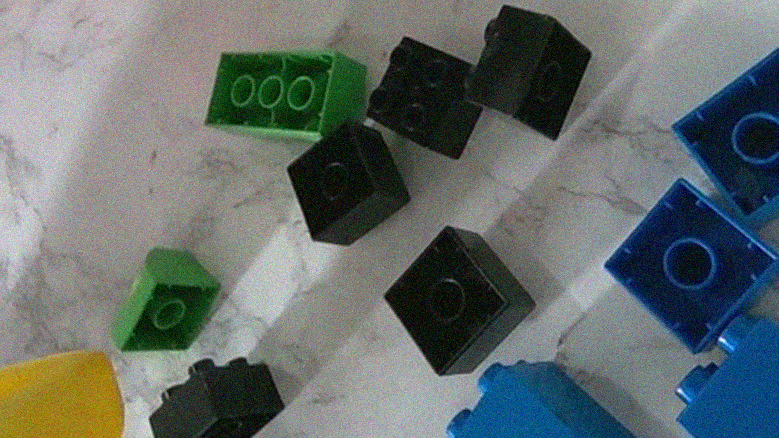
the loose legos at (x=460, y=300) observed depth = 207mm.
